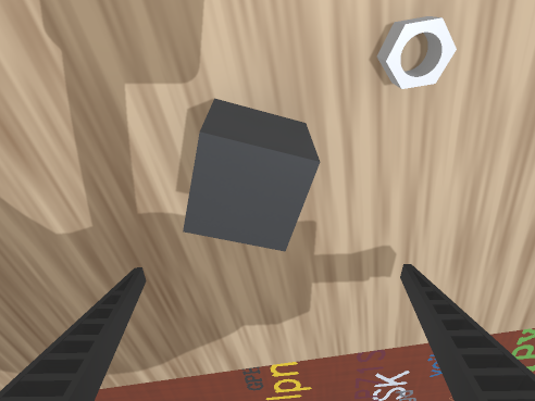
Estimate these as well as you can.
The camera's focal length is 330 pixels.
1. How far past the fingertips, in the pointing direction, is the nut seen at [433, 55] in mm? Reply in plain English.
In the gripper's forward direction, the gap from the tips to the nut seen at [433, 55] measures 7 mm.
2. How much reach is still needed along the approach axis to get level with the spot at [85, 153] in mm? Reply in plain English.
Only counting the approach direction, the spot at [85, 153] is forward of the fingertip plane by 8 mm.
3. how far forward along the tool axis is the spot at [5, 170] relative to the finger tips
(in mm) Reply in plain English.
Along where the gripper points, the separation between its tips and the spot at [5, 170] is 7 mm.
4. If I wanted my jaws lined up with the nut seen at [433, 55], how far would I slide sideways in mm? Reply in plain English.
The lateral offset of the nut seen at [433, 55] from the gripper fingertips is 45 mm right.
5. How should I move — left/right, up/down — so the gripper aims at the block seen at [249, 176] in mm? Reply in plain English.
In its own frame, the gripper should go toward the block seen at [249, 176] by 6 mm left and 49 mm up.
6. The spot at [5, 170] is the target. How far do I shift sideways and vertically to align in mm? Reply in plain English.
The horizontal and vertical correction to target the spot at [5, 170] is 88 mm left and 39 mm up.
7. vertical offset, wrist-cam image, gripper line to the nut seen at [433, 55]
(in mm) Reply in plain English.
The gripper's vertical error to the nut seen at [433, 55], expressed in its own frame, is 73 mm up.
